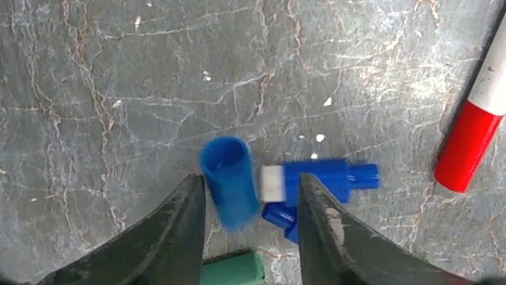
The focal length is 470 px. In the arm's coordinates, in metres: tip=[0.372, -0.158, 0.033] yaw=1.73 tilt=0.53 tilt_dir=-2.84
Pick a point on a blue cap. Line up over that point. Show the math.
Blue cap: at (224, 158)
Where the gripper would land: (255, 155)
Error right in the picture: about -0.008 m
Error up in the picture: about 0.004 m
Picture right, in the arm's axes = (cos(yaw), sin(yaw)) = (cos(1.73), sin(1.73)) = (-0.159, 0.987)
Picture up, in the arm's axes = (-sin(yaw), cos(yaw)) = (-0.987, -0.159)
Move = error right * picture right + error up * picture up = -0.008 * (-0.159, 0.987) + 0.004 * (-0.987, -0.159) = (-0.003, -0.009) m
Target = tip + move = (0.372, -0.158) + (-0.003, -0.009) = (0.369, -0.167) m
Length of the move = sqrt((-0.003)^2 + (-0.009)^2) = 0.009 m
Lined up before the move (within 0.02 m)? 0.009 < 0.02, so yes
